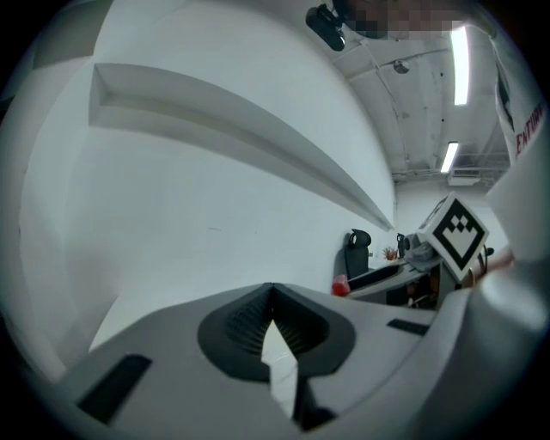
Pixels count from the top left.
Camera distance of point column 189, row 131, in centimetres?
34.7 cm from the camera.
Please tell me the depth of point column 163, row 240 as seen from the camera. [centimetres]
Close to 32.8 cm.
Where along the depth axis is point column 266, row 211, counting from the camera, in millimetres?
554 mm, roughly.
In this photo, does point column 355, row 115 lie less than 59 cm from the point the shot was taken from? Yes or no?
no
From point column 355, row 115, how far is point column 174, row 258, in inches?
Around 68.2 in, point to point.
